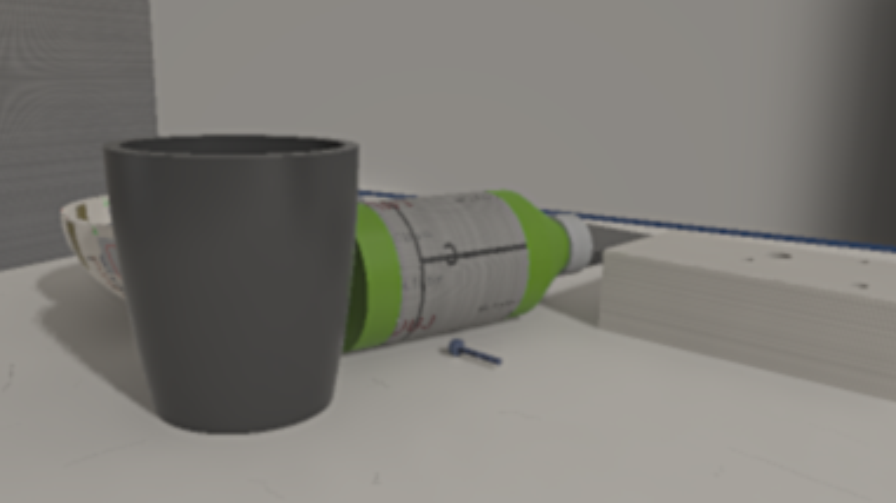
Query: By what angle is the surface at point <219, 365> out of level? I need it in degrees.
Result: 81°
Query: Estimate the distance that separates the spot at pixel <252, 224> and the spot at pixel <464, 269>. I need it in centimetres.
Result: 11.6 centimetres
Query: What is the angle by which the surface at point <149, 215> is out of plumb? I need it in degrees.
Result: 3°
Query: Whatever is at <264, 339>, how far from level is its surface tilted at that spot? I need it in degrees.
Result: 82°
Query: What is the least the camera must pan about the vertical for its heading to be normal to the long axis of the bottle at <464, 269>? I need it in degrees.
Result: 37°
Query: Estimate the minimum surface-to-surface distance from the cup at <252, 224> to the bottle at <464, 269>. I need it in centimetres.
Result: 1.1 centimetres
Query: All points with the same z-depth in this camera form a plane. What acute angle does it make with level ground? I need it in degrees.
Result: 78°
